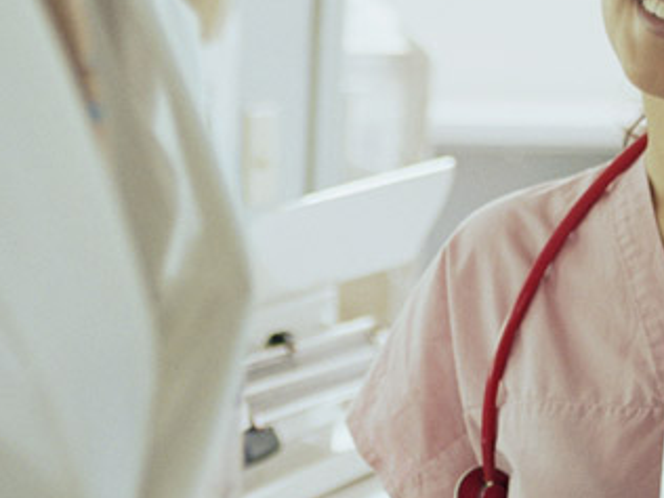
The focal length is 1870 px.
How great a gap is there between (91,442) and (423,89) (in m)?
1.85

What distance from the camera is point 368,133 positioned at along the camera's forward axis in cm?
239

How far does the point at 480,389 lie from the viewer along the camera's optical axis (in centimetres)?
143

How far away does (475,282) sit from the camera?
57.7 inches

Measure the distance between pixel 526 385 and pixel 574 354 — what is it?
0.04 m

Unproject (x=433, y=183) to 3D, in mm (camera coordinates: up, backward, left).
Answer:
(75, -2171, -118)

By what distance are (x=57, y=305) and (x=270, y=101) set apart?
1.80 meters

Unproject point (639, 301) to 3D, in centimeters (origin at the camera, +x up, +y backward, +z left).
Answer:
(-4, -139, -23)

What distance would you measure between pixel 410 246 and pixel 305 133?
321mm

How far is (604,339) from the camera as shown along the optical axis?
1.39 meters

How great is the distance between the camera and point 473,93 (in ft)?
13.6

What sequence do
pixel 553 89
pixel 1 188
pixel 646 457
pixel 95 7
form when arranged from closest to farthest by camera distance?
1. pixel 1 188
2. pixel 95 7
3. pixel 646 457
4. pixel 553 89

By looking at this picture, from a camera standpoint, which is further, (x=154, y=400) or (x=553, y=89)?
(x=553, y=89)

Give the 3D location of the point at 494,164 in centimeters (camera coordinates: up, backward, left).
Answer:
(18, -401, -35)

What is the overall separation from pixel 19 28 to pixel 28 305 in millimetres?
84

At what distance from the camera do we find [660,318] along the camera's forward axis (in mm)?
1382

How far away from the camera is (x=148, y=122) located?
722mm

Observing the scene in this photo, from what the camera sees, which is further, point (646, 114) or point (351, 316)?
point (351, 316)

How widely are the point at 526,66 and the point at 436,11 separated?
245 millimetres

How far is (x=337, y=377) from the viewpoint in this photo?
6.46 feet

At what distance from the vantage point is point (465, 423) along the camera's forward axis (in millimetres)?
1445

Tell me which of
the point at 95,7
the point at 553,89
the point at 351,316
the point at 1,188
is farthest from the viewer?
the point at 553,89

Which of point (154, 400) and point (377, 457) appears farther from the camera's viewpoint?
point (377, 457)
